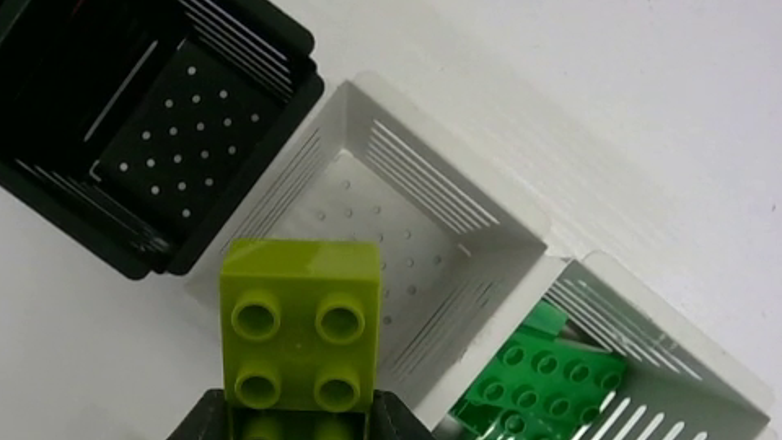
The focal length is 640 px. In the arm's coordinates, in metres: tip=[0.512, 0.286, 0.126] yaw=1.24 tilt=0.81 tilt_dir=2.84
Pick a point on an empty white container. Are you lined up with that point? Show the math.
Empty white container: pixel (393, 227)
Spot straight below the gripper: (301, 400)
Error right in the picture ≈ 0.035 m
Error up in the picture ≈ 0.049 m
Picture right, in the arm's axes = (cos(yaw), sin(yaw)) = (cos(1.24), sin(1.24)) = (0.325, 0.946)
Picture up, in the arm's axes = (-sin(yaw), cos(yaw)) = (-0.946, 0.325)
Move = error right × picture right + error up × picture up = 0.035 × (0.325, 0.946) + 0.049 × (-0.946, 0.325) = (-0.035, 0.049) m
Goal = tip + move = (0.512, 0.286) + (-0.035, 0.049) = (0.477, 0.335) m
Distance to move = √((-0.035)² + 0.049²) = 0.060 m
Lined up (within 0.02 m)? 0.060 ≥ 0.02, so no
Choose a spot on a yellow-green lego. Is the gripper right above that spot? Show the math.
Yellow-green lego: pixel (298, 302)
Spot straight below the gripper: (301, 400)
Error right in the picture ≈ 0.000 m
Error up in the picture ≈ 0.023 m
Picture right, in the arm's axes = (cos(yaw), sin(yaw)) = (cos(1.24), sin(1.24)) = (0.325, 0.946)
Picture up, in the arm's axes = (-sin(yaw), cos(yaw)) = (-0.946, 0.325)
Move = error right × picture right + error up × picture up = 0.000 × (0.325, 0.946) + 0.023 × (-0.946, 0.325) = (-0.022, 0.007) m
Goal = tip + move = (0.512, 0.286) + (-0.022, 0.007) = (0.490, 0.293) m
Distance to move = √((-0.022)² + 0.007²) = 0.023 m
Lined up (within 0.02 m)? 0.023 ≥ 0.02, so no
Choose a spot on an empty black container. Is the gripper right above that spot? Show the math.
Empty black container: pixel (132, 87)
Spot straight below the gripper: (301, 400)
Error right in the picture ≈ -0.076 m
Error up in the picture ≈ 0.109 m
Picture right, in the arm's axes = (cos(yaw), sin(yaw)) = (cos(1.24), sin(1.24)) = (0.325, 0.946)
Picture up, in the arm's axes = (-sin(yaw), cos(yaw)) = (-0.946, 0.325)
Move = error right × picture right + error up × picture up = -0.076 × (0.325, 0.946) + 0.109 × (-0.946, 0.325) = (-0.128, -0.036) m
Goal = tip + move = (0.512, 0.286) + (-0.128, -0.036) = (0.384, 0.250) m
Distance to move = √((-0.128)² + (-0.036)²) = 0.133 m
Lined up (within 0.02 m)? 0.133 ≥ 0.02, so no
